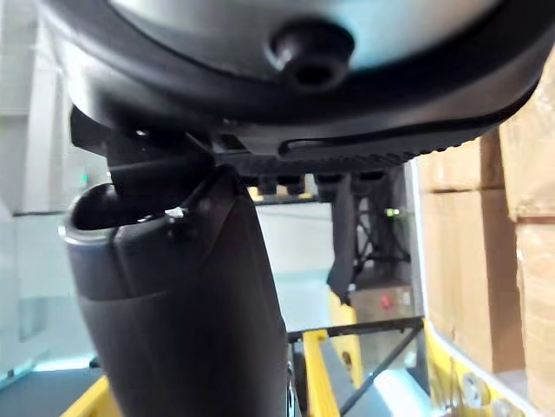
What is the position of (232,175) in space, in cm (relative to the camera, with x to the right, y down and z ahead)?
(-1.4, -1.0, 7.2)

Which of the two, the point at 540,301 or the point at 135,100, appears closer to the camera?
the point at 135,100

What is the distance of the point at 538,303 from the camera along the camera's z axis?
0.270m

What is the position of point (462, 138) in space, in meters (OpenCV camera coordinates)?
(0.048, -0.020, 0.070)

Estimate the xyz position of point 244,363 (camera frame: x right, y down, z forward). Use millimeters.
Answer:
(-10, 38, 66)

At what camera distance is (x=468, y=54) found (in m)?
0.049

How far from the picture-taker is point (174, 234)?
0.170 feet

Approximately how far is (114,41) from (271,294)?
71 millimetres

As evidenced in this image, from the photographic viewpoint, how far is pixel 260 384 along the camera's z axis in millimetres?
71

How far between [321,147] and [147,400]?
73mm

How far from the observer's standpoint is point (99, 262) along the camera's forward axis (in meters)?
0.050

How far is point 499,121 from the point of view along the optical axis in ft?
0.219

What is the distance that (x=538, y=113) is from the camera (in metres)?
0.261

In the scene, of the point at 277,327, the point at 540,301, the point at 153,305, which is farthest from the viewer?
the point at 540,301

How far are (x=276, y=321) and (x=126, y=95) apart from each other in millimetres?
72

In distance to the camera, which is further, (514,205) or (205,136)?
(514,205)

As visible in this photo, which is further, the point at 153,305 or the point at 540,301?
the point at 540,301

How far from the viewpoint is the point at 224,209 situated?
6.4 cm

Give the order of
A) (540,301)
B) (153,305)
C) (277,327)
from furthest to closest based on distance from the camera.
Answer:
(540,301), (277,327), (153,305)

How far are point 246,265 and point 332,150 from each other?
3.9 centimetres

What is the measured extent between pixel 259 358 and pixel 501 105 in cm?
8.7

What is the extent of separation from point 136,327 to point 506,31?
0.090 meters

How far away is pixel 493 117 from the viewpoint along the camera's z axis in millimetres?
64
